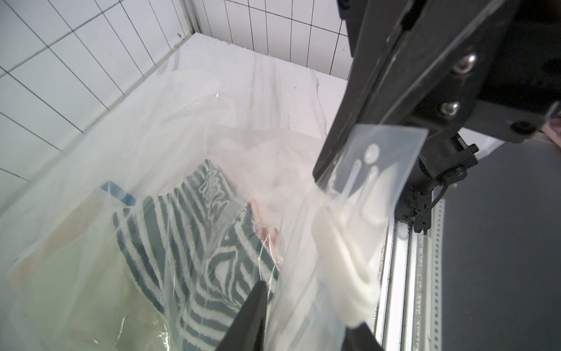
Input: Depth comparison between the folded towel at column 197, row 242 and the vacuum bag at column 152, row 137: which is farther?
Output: vacuum bag
